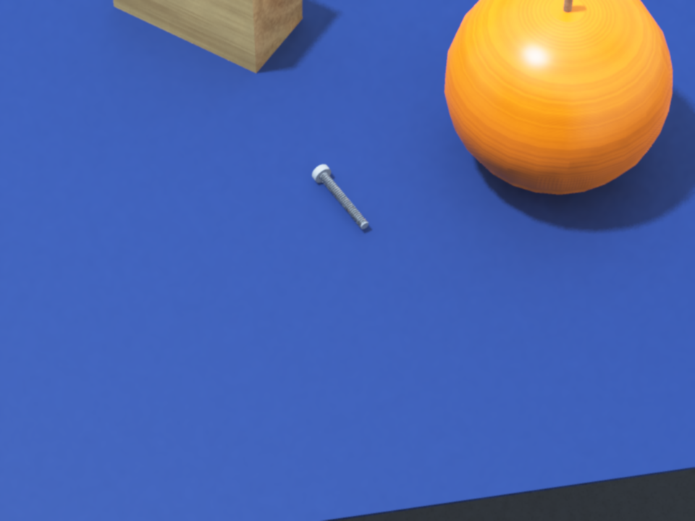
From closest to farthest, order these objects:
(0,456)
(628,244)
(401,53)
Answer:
(0,456), (628,244), (401,53)

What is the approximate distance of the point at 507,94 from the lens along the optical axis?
58.8cm

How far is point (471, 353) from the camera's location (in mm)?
596

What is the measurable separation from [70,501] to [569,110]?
0.177m

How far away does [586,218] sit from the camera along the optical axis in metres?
0.625

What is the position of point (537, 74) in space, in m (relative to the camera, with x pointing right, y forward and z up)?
(0.054, 0.584, 0.053)

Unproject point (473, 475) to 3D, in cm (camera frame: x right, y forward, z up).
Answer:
(3.5, 57.2, -6.0)

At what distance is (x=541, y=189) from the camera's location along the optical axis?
611mm

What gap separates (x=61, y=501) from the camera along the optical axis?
567mm

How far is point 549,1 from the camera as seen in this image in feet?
1.946

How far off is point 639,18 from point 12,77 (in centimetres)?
20.1

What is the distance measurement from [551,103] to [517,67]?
0.014 meters

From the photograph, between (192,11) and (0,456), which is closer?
(0,456)

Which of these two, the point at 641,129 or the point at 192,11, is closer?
the point at 641,129

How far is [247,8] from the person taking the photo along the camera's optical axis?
2.086 ft

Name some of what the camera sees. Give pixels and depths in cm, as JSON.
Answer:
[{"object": "bolt", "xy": [325, 178], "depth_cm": 62.9}]

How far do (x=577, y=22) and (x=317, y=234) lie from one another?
0.101m

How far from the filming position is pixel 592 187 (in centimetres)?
61.4
